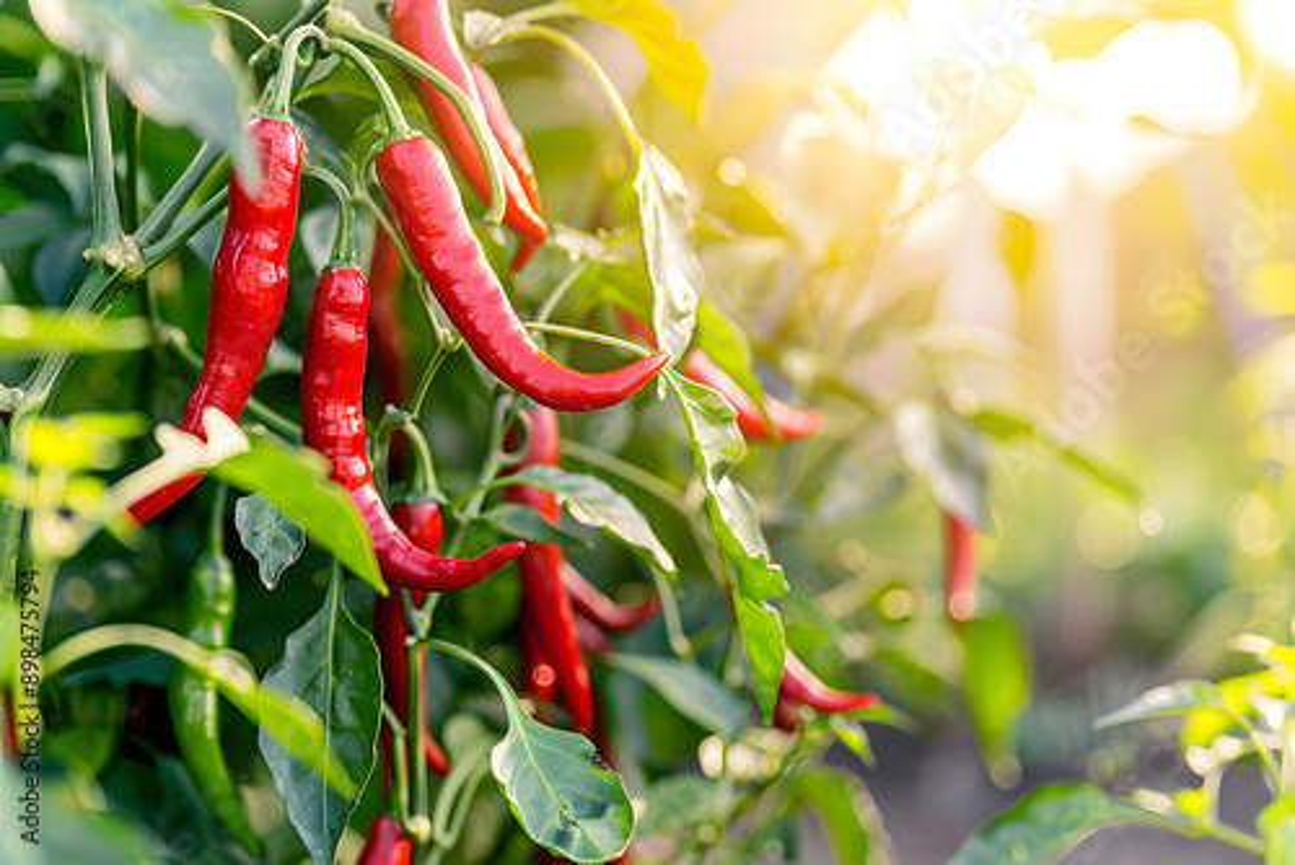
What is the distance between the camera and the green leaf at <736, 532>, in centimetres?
40 cm
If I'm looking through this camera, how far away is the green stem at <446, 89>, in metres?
0.38 m
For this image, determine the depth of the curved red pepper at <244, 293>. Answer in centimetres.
37 cm
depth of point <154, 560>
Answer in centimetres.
47 cm
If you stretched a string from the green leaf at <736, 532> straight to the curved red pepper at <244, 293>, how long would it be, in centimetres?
13 cm
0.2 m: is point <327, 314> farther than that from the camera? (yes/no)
yes
